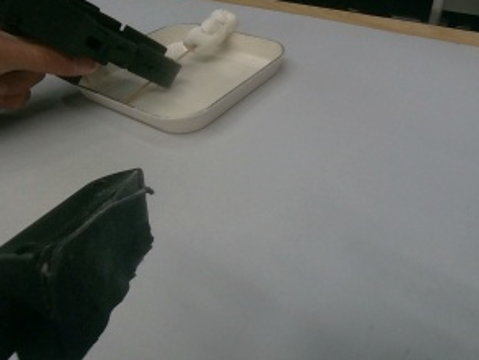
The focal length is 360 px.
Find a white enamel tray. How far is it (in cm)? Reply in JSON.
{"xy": [221, 74], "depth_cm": 32.8}
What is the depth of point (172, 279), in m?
0.173
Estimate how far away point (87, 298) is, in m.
0.064
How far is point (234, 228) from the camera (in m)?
0.195
